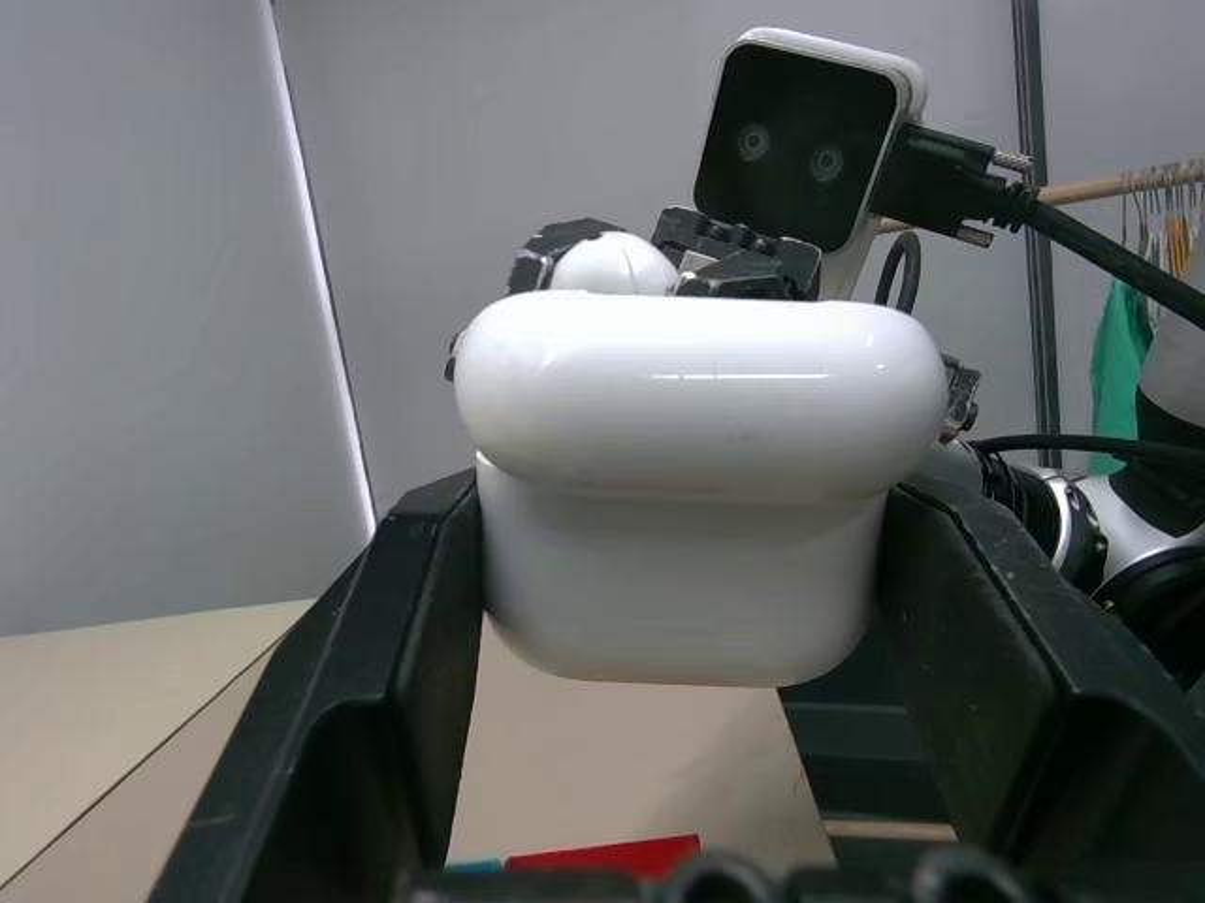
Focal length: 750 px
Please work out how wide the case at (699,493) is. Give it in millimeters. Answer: 47mm, roughly.
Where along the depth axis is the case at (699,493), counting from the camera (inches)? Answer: Roughly 3.1in.
